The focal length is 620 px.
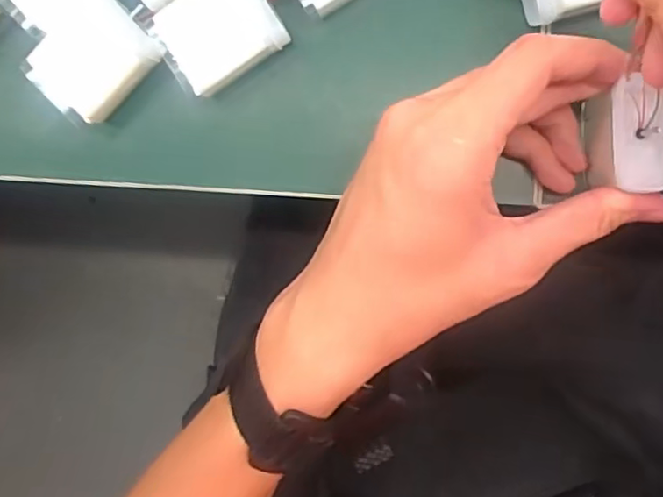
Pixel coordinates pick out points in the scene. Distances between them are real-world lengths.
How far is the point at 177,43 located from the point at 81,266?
114.0 cm

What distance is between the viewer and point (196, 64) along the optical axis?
264mm

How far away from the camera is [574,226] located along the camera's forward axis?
23.2 centimetres

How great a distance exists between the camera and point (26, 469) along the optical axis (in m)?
1.404

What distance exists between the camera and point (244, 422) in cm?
26.4

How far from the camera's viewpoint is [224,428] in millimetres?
270

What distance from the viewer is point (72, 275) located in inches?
50.77

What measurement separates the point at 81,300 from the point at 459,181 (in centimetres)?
127.2

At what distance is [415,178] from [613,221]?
8.6 cm

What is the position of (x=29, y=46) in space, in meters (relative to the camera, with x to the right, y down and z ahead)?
(-0.135, -0.091, 0.270)

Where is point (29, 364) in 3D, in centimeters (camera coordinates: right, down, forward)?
(-60.4, 22.6, 127.3)

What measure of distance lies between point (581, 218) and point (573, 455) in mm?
231

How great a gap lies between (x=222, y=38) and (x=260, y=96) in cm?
3.4

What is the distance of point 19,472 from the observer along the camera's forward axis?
1402mm

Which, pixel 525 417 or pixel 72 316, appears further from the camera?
pixel 72 316

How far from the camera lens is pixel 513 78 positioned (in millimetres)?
195

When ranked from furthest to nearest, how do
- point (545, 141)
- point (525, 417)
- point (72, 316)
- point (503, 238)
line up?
point (72, 316) → point (525, 417) → point (545, 141) → point (503, 238)

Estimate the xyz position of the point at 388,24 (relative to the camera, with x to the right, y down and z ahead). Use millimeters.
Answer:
(26, -103, 272)

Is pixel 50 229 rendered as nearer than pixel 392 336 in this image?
No

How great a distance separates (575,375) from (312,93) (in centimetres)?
27.9

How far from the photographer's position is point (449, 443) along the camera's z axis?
407 mm

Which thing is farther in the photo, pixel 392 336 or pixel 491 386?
pixel 491 386

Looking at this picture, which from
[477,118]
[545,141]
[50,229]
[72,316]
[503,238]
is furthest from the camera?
[72,316]
